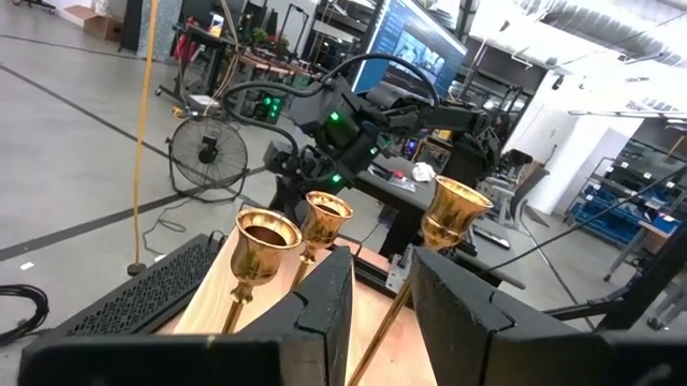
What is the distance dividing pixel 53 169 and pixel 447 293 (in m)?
2.75

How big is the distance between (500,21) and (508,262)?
481.6 centimetres

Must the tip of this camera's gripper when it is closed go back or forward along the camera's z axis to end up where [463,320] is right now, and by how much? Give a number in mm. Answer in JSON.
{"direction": "back", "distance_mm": 43}

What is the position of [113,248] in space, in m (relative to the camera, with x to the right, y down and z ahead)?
(-1.185, 0.263, 1.754)

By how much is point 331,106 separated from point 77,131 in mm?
3099

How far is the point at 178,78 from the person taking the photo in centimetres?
407.2

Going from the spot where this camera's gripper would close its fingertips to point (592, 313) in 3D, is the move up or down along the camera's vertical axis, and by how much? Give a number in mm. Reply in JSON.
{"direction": "down", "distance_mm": 216}

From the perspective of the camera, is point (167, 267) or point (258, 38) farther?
point (258, 38)

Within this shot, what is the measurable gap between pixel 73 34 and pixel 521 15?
6.38m

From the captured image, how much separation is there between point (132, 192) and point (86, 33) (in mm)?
4872

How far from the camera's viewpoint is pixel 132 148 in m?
2.78

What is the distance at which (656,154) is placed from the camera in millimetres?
4614

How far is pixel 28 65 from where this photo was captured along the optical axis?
3.42 meters

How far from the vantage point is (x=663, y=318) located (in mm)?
3504

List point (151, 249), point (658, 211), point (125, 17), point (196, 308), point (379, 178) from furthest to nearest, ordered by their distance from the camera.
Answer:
point (125, 17)
point (658, 211)
point (151, 249)
point (379, 178)
point (196, 308)

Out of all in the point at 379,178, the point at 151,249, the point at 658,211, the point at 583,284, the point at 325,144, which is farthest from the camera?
the point at 658,211

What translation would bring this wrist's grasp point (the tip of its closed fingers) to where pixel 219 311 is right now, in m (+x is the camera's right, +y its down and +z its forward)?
(-0.143, 0.102, 0.254)

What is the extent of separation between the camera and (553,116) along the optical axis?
5.00 m

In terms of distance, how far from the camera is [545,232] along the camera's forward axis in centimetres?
470.7

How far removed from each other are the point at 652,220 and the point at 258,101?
5.50m

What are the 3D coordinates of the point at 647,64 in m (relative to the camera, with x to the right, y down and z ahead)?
(3.800, -1.663, 4.340)

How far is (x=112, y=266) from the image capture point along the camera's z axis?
1645 millimetres

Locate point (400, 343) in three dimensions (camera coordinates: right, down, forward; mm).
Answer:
(105, 282, 665)

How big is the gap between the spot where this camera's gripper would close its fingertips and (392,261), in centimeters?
83.3

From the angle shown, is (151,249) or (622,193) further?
(622,193)

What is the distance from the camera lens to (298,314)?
2.52 inches
